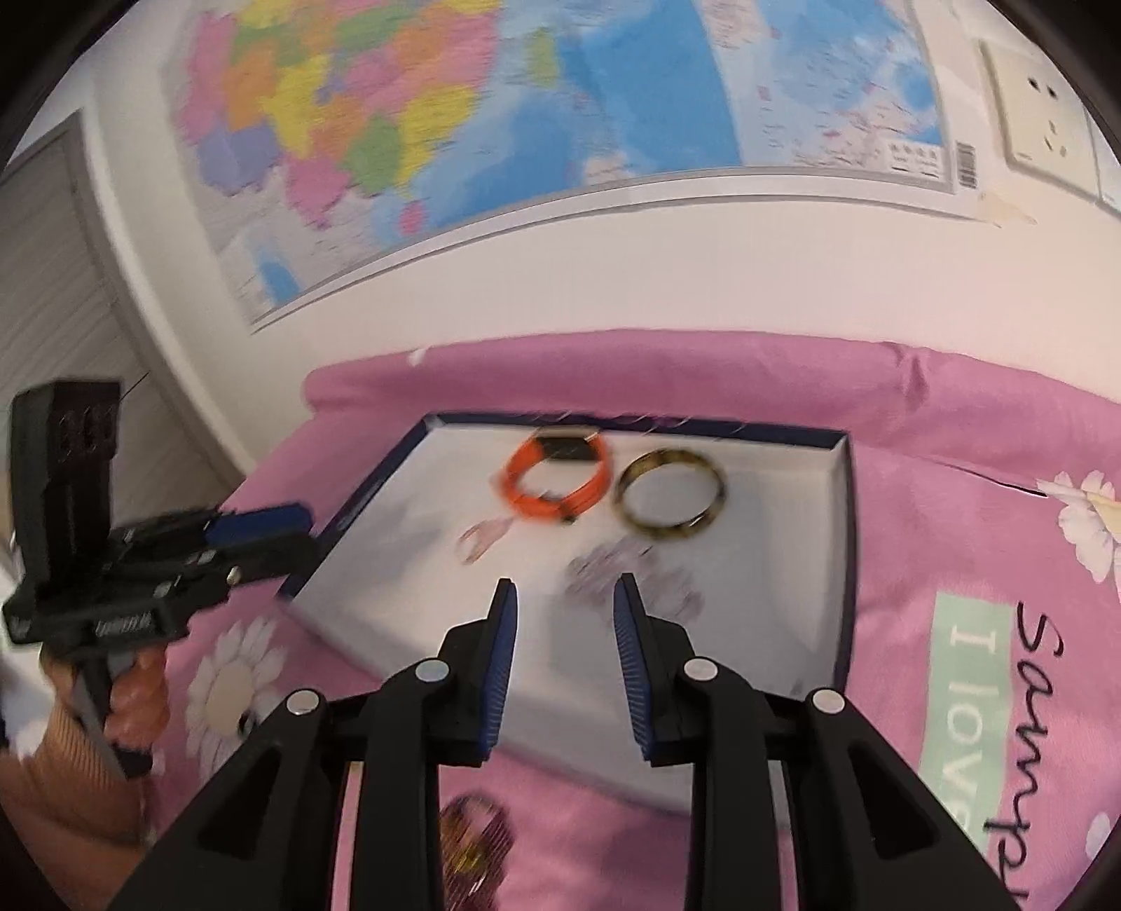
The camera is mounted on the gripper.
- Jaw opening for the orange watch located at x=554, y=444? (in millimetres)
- The orange watch located at x=554, y=444: about 67 millimetres.
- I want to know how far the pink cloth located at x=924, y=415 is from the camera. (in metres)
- Looks like 0.205 metres.
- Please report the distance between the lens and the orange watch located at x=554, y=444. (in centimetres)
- 27.1 centimetres from the camera.
